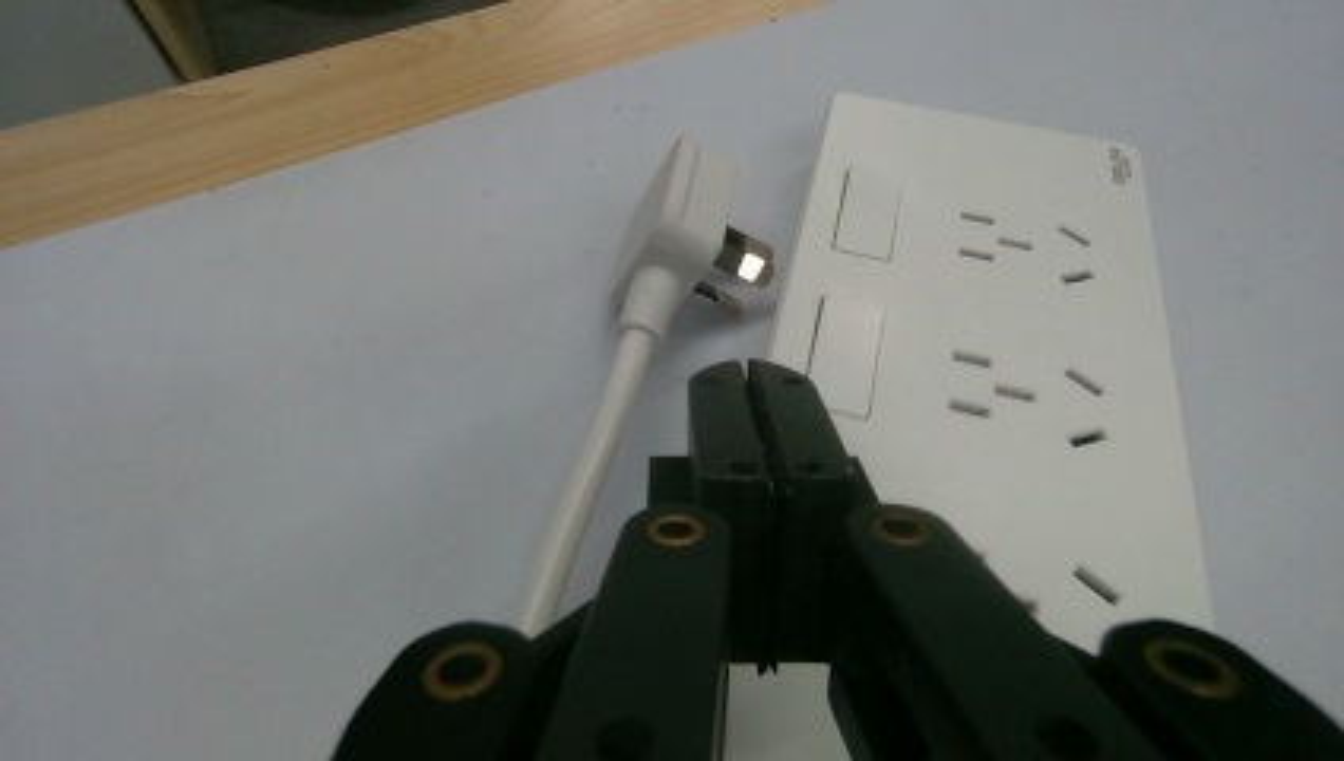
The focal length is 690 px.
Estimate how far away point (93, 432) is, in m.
0.162
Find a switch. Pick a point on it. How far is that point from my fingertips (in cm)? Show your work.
Where the fingertips would meet: at (731, 426), depth ≈ 11.4 cm
Switch: at (847, 353), depth ≈ 14.6 cm
Ahead = object depth - fingertip depth = 14.6 - 11.4 = 3.2 cm
Right of the fingertips ≈ 2.7 cm
Down from the fingertips ≈ -1.3 cm
Total distance = sqrt(ahead^2 + right^2 + down^2) = sqrt(3.2^2 + 2.7^2 + (-1.3)^2) = 4.4 cm
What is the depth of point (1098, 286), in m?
0.158
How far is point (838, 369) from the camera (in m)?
0.143
